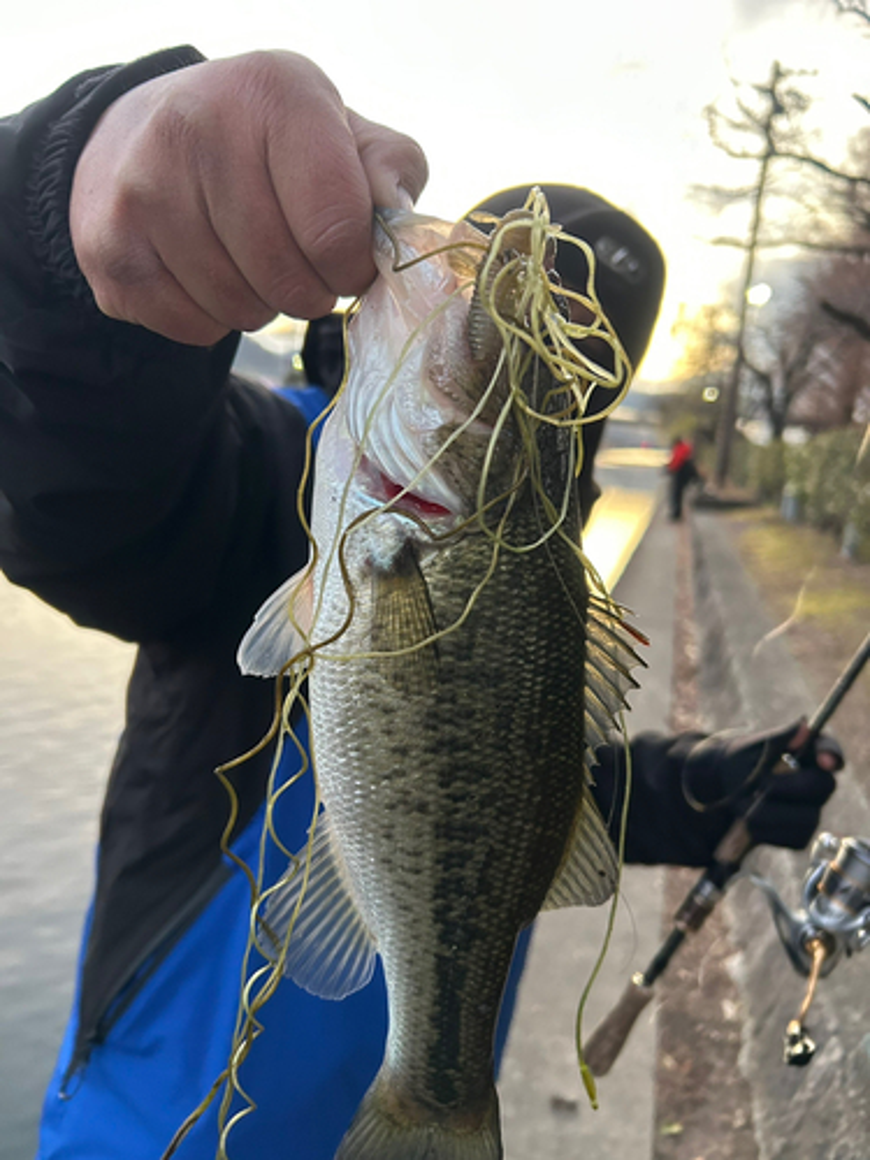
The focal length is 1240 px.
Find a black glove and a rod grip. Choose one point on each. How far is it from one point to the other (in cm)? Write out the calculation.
Black glove: at (752, 773), depth ≈ 89.5 cm
Rod grip: at (615, 1028), depth ≈ 91.9 cm
Offset in the image plane ≈ 21.5 cm
Depth offset = 91.9 - 89.5 = 2.4 cm
Distance = sqrt(offset in the image plane^2 + depth offset^2) = sqrt(21.5^2 + 2.4^2) = 21.6 cm
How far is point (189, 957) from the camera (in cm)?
71.4
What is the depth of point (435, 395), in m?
0.545
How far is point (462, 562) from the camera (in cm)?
54.8
